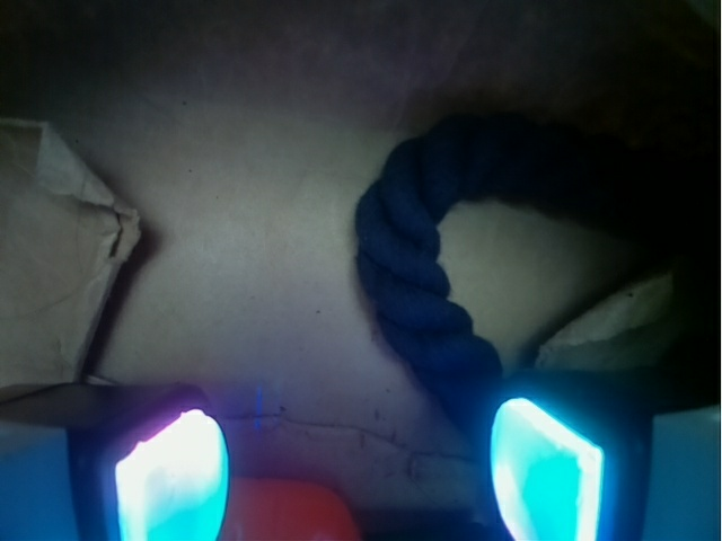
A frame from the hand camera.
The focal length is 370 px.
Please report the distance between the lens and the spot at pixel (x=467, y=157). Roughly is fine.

Its depth is about 8 centimetres.

